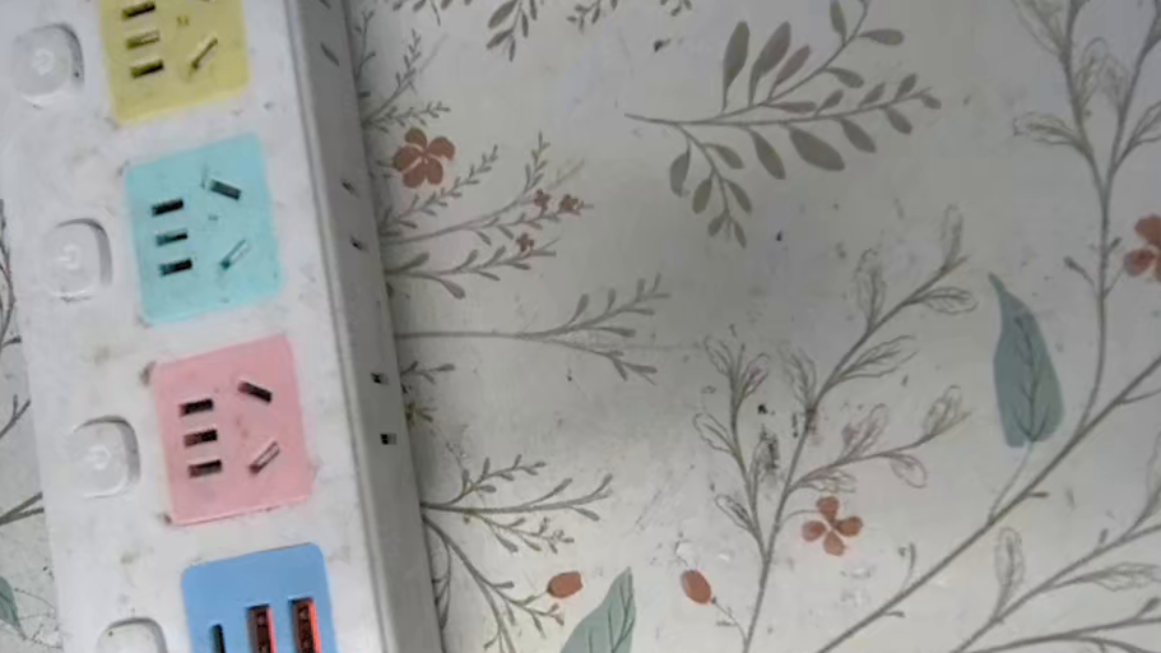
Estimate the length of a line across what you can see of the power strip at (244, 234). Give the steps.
Real span ~ 8.0 cm
Edges: (17, 265), (373, 217)
Span in the image = sqrt((373 - 17)**2 + (265 - 217)**2) = 359 px
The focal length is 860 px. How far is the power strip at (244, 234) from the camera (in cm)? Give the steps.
Distance = focal length * real span / span in the image = 860 * 8.0 / 359 = 19.2 cm
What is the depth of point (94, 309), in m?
0.190
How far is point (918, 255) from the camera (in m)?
0.190
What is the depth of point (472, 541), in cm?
20.6
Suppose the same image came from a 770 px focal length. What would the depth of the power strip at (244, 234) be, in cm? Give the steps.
Distance = focal length * real span / span in the image = 770 * 8.0 / 359 = 17.2 cm
